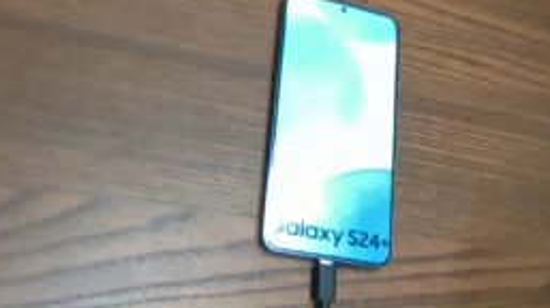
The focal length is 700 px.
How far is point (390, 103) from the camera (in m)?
0.410
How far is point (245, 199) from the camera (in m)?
0.375
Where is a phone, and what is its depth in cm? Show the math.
Position in the image: (330, 167)
Opposite edges: (272, 124), (394, 134)
Apparent span = sqrt((394 - 272)**2 + (134 - 124)**2) = 122 px
Physical span ~ 7.3 cm
Depth = focal length * physical span / apparent span = 700 * 7.3 / 122 = 41.9 cm
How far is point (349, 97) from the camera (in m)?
0.403
